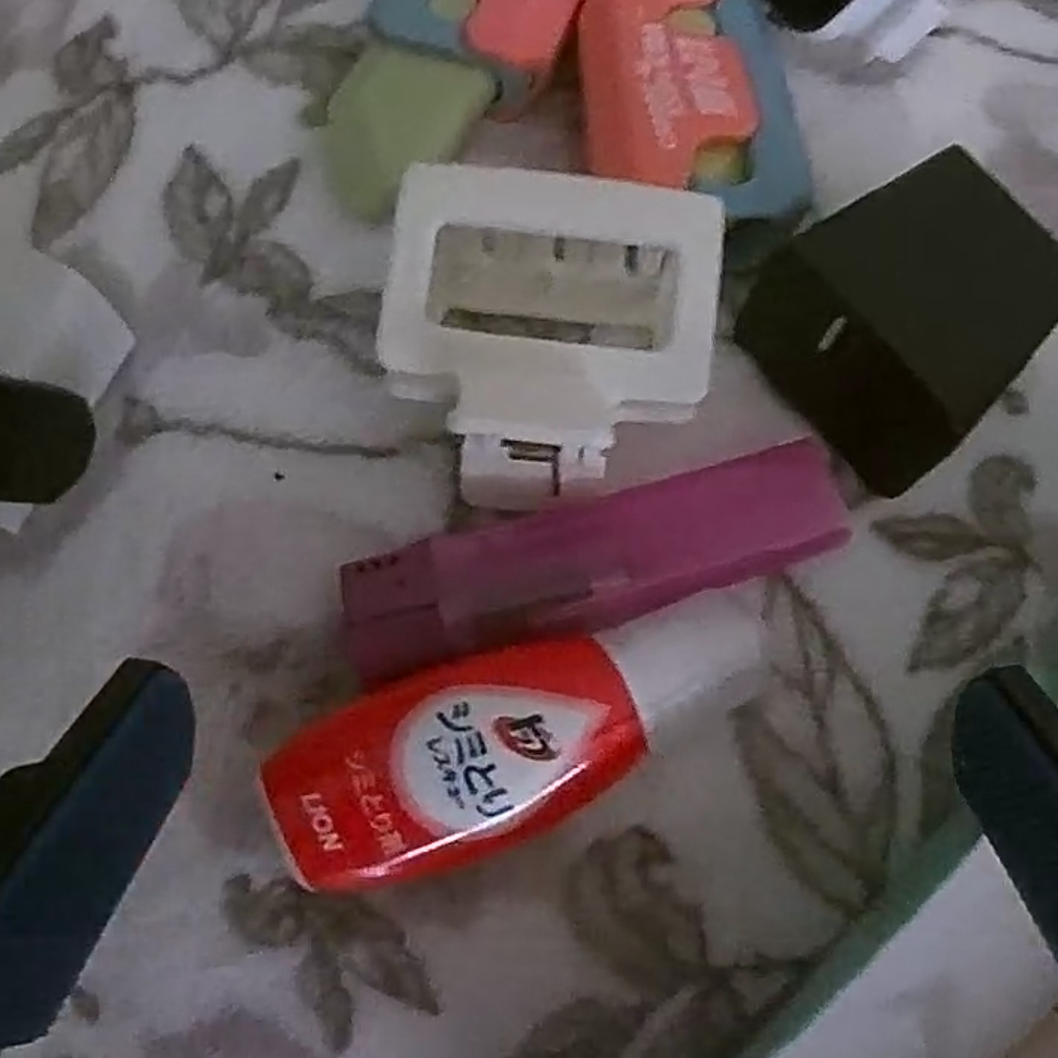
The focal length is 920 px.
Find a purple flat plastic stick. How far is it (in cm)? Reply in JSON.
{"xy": [592, 558], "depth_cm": 13.7}
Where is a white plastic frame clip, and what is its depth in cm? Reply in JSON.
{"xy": [556, 302], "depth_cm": 13.9}
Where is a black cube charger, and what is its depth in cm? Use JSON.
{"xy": [907, 319], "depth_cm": 13.6}
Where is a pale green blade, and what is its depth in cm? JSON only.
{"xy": [407, 123], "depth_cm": 16.6}
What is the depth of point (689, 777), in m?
0.134
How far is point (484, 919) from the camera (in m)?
0.123
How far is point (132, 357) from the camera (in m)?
0.158
